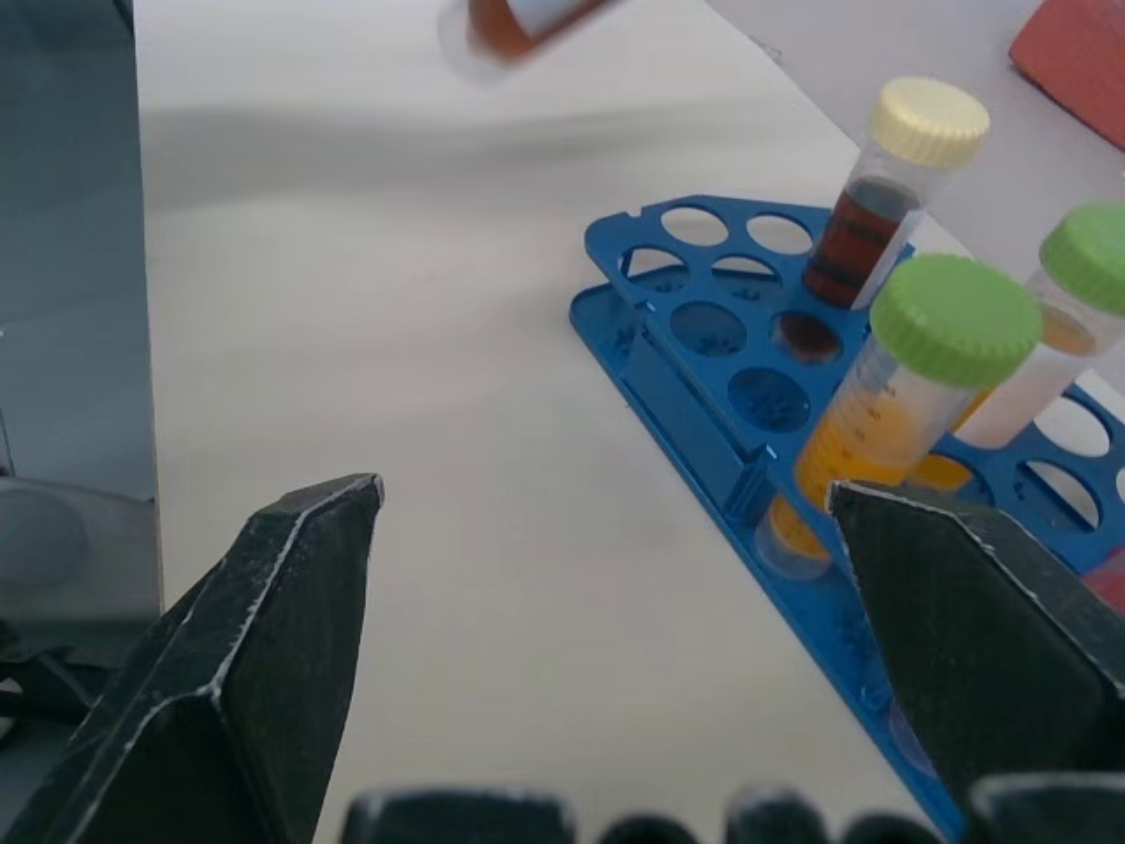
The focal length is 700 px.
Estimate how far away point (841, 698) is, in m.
0.221
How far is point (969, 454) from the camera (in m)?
0.224
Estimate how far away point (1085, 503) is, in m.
0.242
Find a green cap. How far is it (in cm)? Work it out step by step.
Pixel: (955, 320)
Edge pixels: (886, 286), (1026, 356)
Size in pixels = sqrt((1026 - 886)^2 + (356 - 286)^2) = 157 px
Physical size: about 3.2 cm
Depth = focal length * physical size / size in pixels = 700 * 3.2 / 157 = 14.3 cm
